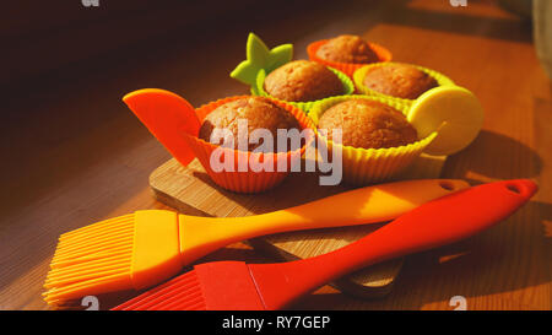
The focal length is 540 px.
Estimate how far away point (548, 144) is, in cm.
39.0
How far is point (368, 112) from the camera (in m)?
0.313
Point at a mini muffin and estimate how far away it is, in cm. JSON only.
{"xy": [252, 115], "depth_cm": 29.7}
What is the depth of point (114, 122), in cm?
37.7
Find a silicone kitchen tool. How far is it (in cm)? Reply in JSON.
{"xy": [195, 238], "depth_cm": 25.9}
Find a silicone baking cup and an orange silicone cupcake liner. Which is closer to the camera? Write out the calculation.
Silicone baking cup: at (189, 147), depth ≈ 31.1 cm
Orange silicone cupcake liner: at (247, 156), depth ≈ 27.7 cm
Comparison: 27.7 < 31.1
Answer: orange silicone cupcake liner
